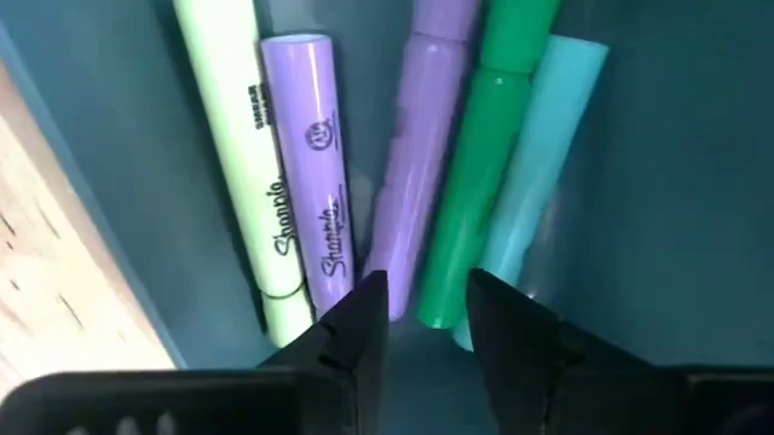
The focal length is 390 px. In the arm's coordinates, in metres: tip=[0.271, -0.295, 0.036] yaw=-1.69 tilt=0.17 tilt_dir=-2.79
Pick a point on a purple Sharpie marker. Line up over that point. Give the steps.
Purple Sharpie marker: pixel (305, 170)
Going straight down, the gripper lands at: (417, 231)
Error right in the picture ≈ -0.035 m
Error up in the picture ≈ 0.025 m
Picture right, in the arm's axes = (cos(yaw), sin(yaw)) = (cos(-1.69), sin(-1.69)) = (-0.119, -0.993)
Picture up, in the arm's axes = (-sin(yaw), cos(yaw)) = (0.993, -0.119)
Move = error right * picture right + error up * picture up = -0.035 * (-0.119, -0.993) + 0.025 * (0.993, -0.119) = (0.029, 0.032) m
New position = tip + move = (0.271, -0.295) + (0.029, 0.032) = (0.300, -0.263) m
Length of the move = sqrt(0.029^2 + 0.032^2) = 0.043 m
Lined up already (within 0.02 m)? 0.043 >= 0.02, so no
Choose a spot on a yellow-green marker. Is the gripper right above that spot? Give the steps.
Yellow-green marker: pixel (236, 145)
Going straight down, the gripper lands at: (417, 231)
Error right in the picture ≈ -0.052 m
Error up in the picture ≈ 0.034 m
Picture right, in the arm's axes = (cos(yaw), sin(yaw)) = (cos(-1.69), sin(-1.69)) = (-0.119, -0.993)
Picture up, in the arm's axes = (-sin(yaw), cos(yaw)) = (0.993, -0.119)
Move = error right * picture right + error up * picture up = -0.052 * (-0.119, -0.993) + 0.034 * (0.993, -0.119) = (0.040, 0.048) m
New position = tip + move = (0.271, -0.295) + (0.040, 0.048) = (0.311, -0.247) m
Length of the move = sqrt(0.040^2 + 0.048^2) = 0.062 m
Lined up (within 0.02 m)? 0.062 >= 0.02, so no
